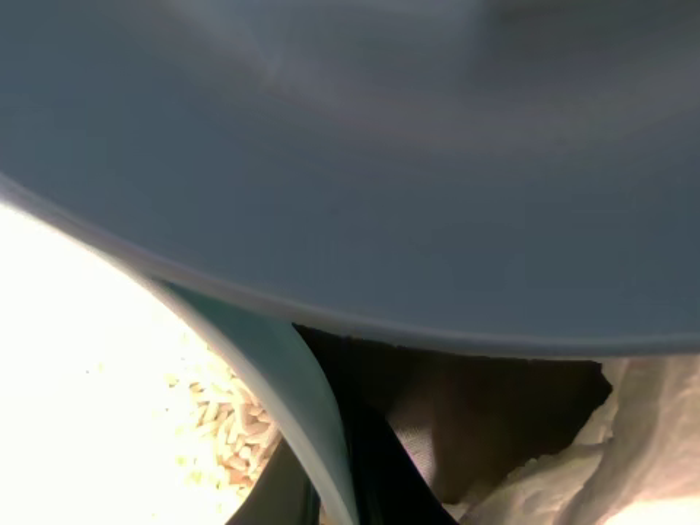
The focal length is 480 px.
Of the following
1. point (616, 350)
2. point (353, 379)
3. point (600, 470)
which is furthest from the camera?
point (353, 379)

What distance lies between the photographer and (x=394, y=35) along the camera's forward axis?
0.08 meters

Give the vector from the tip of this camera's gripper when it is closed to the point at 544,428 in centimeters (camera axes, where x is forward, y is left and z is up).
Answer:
(0.2, -4.3, 0.0)

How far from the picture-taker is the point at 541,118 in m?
0.07

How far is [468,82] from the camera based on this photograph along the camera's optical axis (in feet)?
0.26

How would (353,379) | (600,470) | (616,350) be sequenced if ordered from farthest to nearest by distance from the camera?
(353,379), (600,470), (616,350)

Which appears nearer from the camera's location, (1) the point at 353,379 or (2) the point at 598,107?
(2) the point at 598,107

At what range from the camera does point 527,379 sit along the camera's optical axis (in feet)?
0.32

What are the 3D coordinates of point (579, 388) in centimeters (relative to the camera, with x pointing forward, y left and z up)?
(9.5, -4.6, -2.5)

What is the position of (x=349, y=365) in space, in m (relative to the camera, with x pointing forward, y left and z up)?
(0.098, 0.000, -0.021)

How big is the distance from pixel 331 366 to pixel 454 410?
0.089ft

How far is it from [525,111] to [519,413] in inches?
2.35

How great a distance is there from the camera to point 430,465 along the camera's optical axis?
0.332 ft

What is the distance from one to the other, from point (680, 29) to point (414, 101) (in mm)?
42

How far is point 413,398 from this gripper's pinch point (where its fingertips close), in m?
0.02

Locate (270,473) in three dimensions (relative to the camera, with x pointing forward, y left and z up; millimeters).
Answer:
(67, 11, -30)

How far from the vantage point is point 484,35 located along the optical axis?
8.0cm

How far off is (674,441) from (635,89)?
5.2 centimetres

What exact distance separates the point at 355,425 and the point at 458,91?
6.0 centimetres

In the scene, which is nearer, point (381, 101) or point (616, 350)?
point (616, 350)

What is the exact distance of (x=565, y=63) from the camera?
77 millimetres

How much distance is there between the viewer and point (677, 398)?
0.07 meters

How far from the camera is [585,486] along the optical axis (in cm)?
7.4

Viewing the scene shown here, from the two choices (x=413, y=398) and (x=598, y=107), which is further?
(x=413, y=398)
